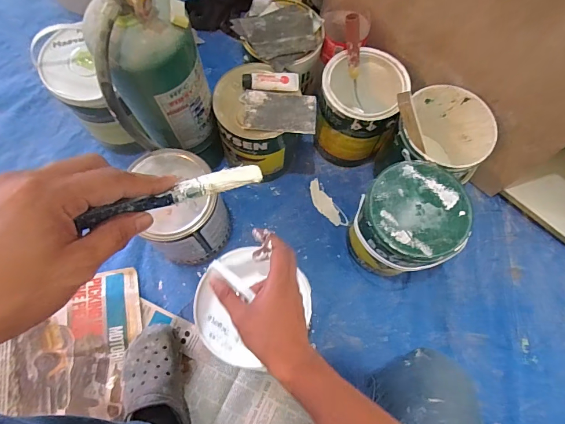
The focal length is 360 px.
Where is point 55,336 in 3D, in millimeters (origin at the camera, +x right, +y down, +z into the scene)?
(-443, 243, 710)

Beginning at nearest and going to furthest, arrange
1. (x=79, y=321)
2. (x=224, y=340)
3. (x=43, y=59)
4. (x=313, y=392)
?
(x=313, y=392)
(x=224, y=340)
(x=43, y=59)
(x=79, y=321)

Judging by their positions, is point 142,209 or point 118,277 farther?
point 118,277

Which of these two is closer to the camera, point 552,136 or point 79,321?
point 552,136

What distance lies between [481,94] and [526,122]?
3.62 inches

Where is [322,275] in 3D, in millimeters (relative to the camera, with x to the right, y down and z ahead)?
(84, 134, 768)

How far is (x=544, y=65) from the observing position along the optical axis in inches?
22.58

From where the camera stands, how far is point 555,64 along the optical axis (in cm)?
56.0

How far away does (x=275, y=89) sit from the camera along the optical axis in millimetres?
662

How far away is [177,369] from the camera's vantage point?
26.28 inches

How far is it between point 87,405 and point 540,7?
0.998 meters

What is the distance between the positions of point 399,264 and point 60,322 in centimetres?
65.8

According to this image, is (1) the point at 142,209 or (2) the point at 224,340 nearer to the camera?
(1) the point at 142,209

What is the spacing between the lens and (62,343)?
0.705m

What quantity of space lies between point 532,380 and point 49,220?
0.869m

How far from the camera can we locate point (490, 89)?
2.167 ft

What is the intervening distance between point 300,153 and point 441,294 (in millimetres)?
433

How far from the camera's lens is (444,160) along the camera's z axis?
32.92 inches

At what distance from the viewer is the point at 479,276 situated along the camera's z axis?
2.555 ft

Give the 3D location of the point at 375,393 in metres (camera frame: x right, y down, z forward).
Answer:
(0.128, 0.250, 0.501)

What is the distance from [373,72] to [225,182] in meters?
0.573

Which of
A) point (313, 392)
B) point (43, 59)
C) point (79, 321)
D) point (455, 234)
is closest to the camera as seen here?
point (313, 392)

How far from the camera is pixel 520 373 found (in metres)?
0.718
